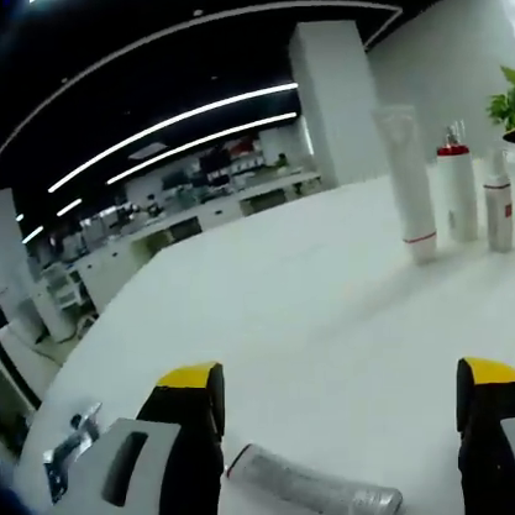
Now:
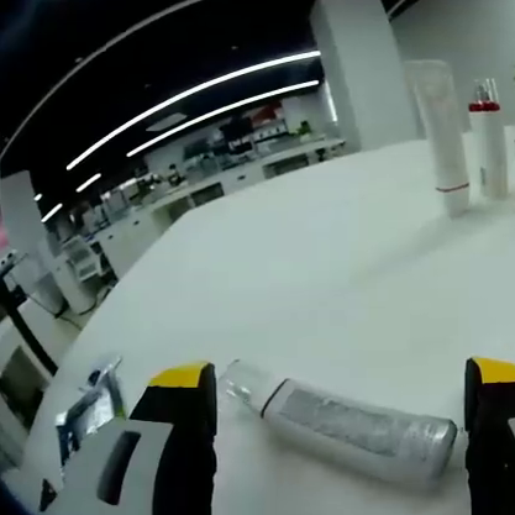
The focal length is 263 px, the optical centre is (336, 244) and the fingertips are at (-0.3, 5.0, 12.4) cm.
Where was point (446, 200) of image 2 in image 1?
[413, 248]
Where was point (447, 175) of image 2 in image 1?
[413, 225]
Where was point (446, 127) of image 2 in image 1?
[412, 177]
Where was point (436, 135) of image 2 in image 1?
[402, 184]
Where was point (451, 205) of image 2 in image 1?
[418, 253]
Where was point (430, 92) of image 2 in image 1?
[396, 140]
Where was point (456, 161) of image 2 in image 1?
[422, 209]
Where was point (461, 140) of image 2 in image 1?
[428, 188]
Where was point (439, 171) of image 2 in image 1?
[405, 220]
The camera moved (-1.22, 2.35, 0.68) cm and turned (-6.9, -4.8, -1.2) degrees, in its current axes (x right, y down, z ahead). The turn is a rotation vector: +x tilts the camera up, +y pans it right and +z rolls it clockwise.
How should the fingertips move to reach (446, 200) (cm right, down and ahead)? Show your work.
Match in image 1: (413, 248)
Lens distortion: too large to triangulate
Depth ≈ 28.9 cm
Right of the camera ≈ 13.0 cm
Down from the camera ≈ -5.2 cm
Offset = (right, down, depth) - fingertips = (13.0, -5.2, 28.9) - (-0.3, 5.0, 12.4) = (13.3, -10.2, 16.5) cm
Between the fingers? no
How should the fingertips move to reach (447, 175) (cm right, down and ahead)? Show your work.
Match in image 1: (413, 225)
Lens distortion: too large to triangulate
Depth ≈ 27.4 cm
Right of the camera ≈ 12.7 cm
Down from the camera ≈ -7.8 cm
Offset = (right, down, depth) - fingertips = (12.7, -7.8, 27.4) - (-0.3, 5.0, 12.4) = (13.0, -12.8, 15.0) cm
Between the fingers? no
